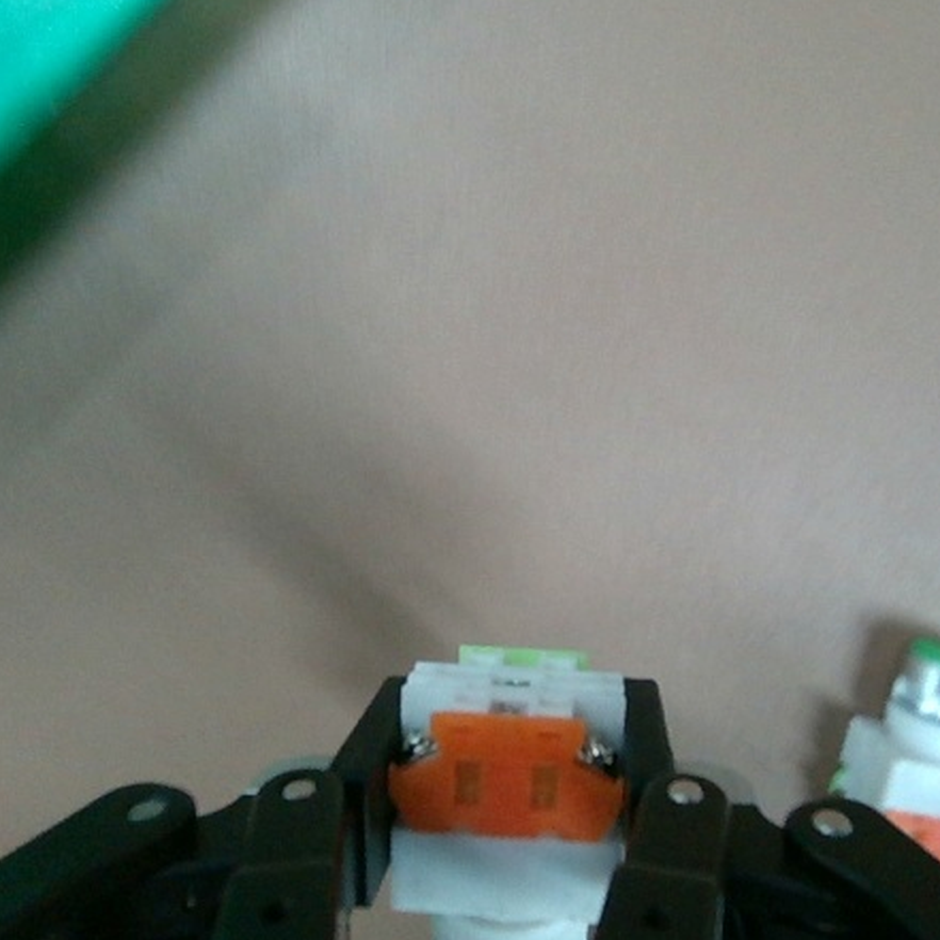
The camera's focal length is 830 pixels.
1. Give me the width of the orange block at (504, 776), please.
Approximately 18 millimetres.
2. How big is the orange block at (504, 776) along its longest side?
Approximately 37 millimetres.
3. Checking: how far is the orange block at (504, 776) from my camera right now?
Approximately 126 millimetres.
